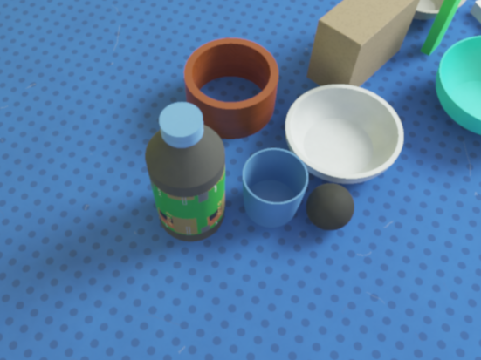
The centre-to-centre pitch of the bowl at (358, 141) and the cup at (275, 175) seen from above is 4 inches.
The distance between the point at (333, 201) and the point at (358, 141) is 4 inches.
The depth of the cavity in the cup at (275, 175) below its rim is 2 inches.
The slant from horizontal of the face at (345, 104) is 54 degrees.
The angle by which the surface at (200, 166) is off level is 57 degrees.
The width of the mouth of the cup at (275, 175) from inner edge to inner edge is 2 inches.
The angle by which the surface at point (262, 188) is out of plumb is 90 degrees.
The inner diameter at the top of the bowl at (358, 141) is 4 inches.
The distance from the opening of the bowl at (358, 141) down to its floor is 1 inch.
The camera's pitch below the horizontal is 59 degrees.
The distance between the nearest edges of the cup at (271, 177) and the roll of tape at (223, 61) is 2 inches.
